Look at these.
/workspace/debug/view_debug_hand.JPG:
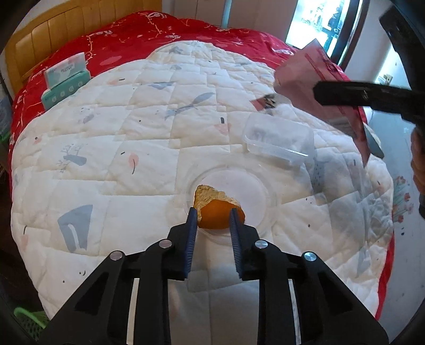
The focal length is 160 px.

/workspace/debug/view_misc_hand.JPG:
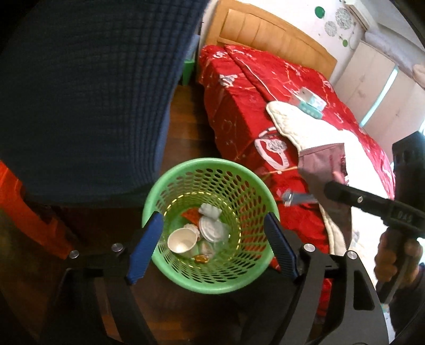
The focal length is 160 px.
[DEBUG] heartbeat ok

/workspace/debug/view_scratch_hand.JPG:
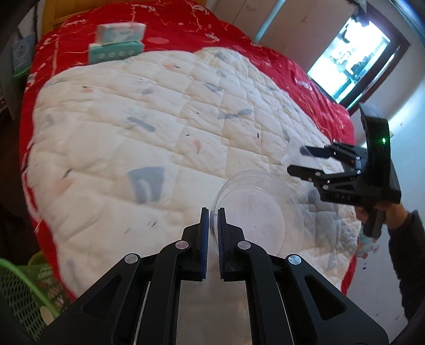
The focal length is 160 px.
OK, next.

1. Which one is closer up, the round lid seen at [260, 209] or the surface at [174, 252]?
the surface at [174, 252]
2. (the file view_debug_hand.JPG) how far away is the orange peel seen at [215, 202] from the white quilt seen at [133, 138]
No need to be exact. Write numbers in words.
fourteen centimetres
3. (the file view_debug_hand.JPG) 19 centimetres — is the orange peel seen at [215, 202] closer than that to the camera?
yes
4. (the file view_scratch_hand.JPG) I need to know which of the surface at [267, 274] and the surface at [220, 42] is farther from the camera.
the surface at [220, 42]
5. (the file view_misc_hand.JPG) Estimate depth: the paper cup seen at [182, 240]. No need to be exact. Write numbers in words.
thirty-eight centimetres
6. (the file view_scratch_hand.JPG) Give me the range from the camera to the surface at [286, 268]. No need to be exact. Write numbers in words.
six centimetres
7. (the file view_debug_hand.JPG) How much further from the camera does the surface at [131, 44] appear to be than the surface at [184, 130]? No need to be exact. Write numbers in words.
thirty-five centimetres
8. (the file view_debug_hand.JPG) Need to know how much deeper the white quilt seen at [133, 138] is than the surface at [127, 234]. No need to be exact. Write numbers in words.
seven centimetres
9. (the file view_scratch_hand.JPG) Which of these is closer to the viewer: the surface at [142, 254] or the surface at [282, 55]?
the surface at [142, 254]
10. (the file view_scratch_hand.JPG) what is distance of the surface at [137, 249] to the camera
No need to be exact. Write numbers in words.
twelve centimetres
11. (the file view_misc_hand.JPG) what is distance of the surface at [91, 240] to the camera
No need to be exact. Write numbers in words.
fifty-three centimetres
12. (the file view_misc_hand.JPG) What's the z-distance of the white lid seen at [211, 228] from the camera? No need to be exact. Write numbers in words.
forty-six centimetres
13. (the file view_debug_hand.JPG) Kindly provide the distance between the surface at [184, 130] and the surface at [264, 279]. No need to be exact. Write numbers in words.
nineteen centimetres
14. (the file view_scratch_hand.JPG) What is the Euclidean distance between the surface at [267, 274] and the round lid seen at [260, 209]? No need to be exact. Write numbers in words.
ten centimetres
